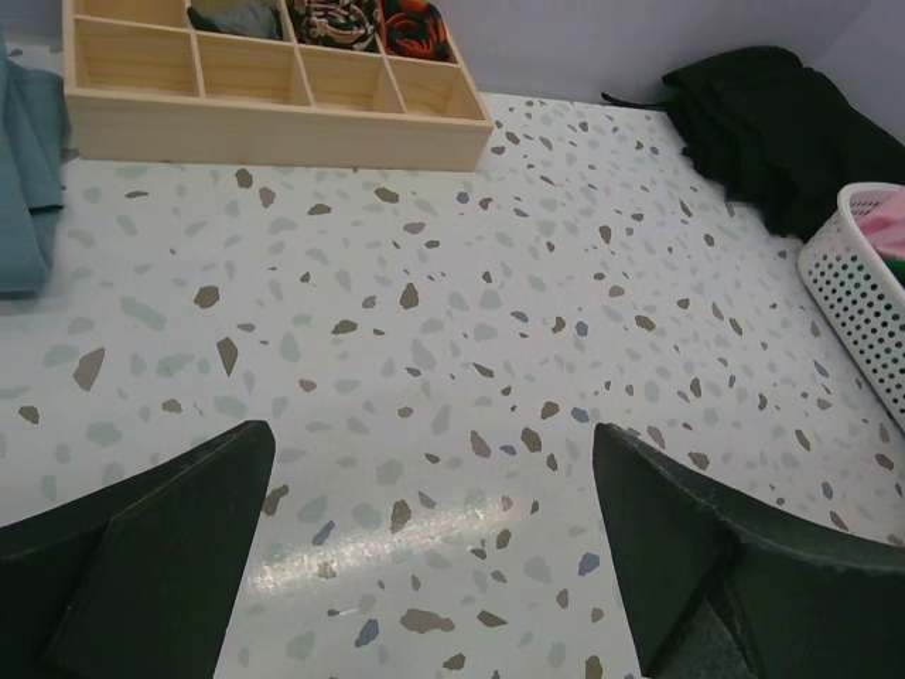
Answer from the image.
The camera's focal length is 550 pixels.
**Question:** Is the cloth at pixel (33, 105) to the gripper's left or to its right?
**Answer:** Confirmed: left.

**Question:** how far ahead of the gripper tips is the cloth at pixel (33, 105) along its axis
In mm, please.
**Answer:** 280 millimeters ahead.

